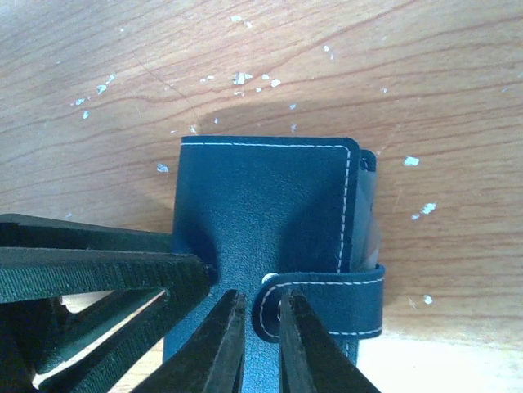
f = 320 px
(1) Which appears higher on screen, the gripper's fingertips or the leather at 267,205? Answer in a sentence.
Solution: In the 2D image, the leather at 267,205 appears higher than the gripper's fingertips.
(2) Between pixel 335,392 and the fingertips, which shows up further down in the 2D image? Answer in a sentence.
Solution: In the 2D image, pixel 335,392 appears further down.
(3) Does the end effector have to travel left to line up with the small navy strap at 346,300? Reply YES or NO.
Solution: NO
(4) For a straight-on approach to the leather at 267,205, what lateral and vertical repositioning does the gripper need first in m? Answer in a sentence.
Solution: Move the gripper 0.000 meters to the right and 0.017 meters up.
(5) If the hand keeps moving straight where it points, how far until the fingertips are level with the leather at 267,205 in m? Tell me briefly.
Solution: Something like 0.029 meters.
